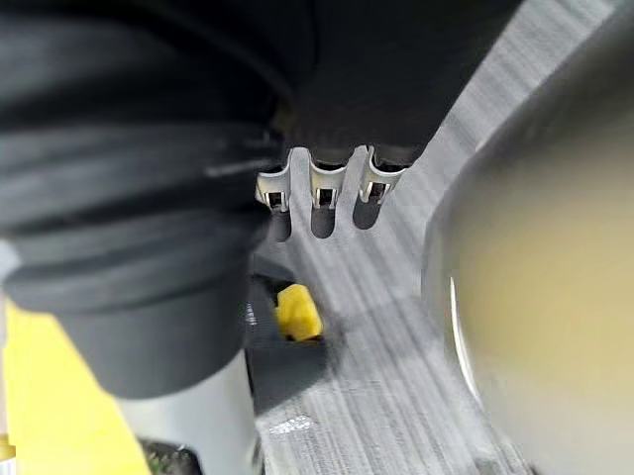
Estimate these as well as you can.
Input: Tell me the distance between the camera and the pedal at [296, 311]. In centimetres, please. Return JSON.
Output: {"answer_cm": 62.3}
Input: farther from camera: the point at [337, 442] or the point at [601, 331]? Return JSON.
Output: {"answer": "point at [337, 442]"}
Input: Find the depth of the point at [493, 353]. In centimetres, please. Return JSON.
Output: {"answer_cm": 9.8}
Input: Which lies at the greater depth: the point at [492, 305] or the point at [333, 386]? Return JSON.
Output: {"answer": "point at [333, 386]"}
Input: Give me the range from the camera to the point at [417, 83]. In centimetres, please. Return JSON.
Output: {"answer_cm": 6.4}
Input: What distance is the point at [524, 255] from the camera at (centimetres)? Return JSON.
Output: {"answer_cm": 8.4}
